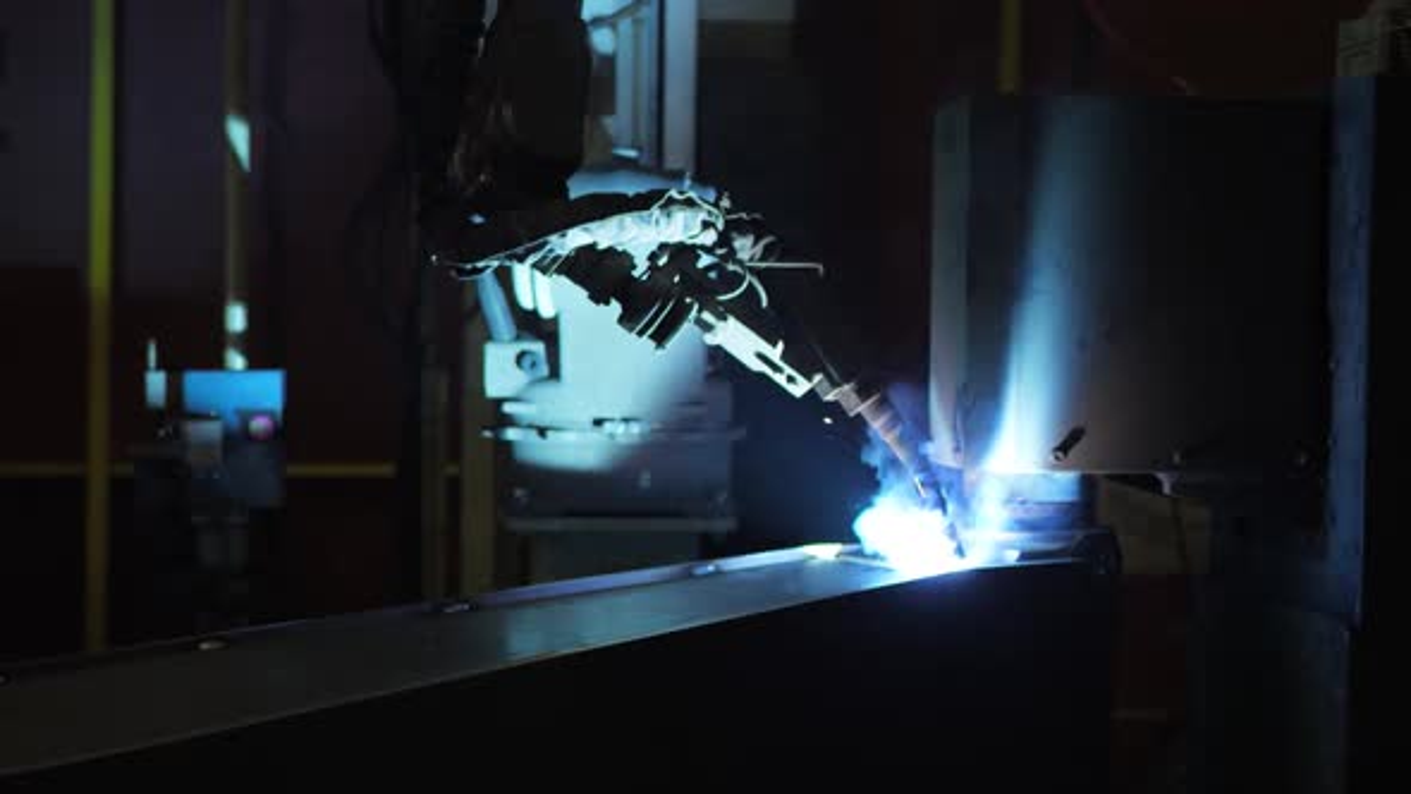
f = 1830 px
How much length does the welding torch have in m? 0.70 m
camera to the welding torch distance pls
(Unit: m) 2.14 m
